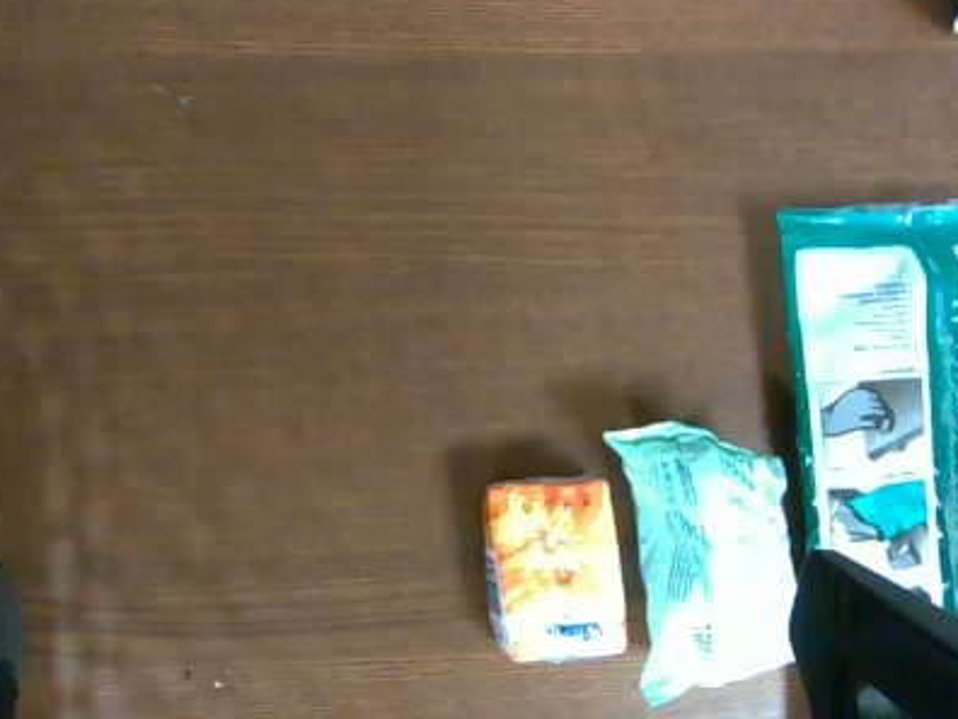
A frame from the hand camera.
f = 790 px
> in the frame, does the orange box at x=550, y=536 sit left or right of the pale green packet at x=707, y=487?
left
> If the fingers spread to 10 centimeters, is the orange box at x=550, y=536 narrow enough for them? (Y/N)
Y
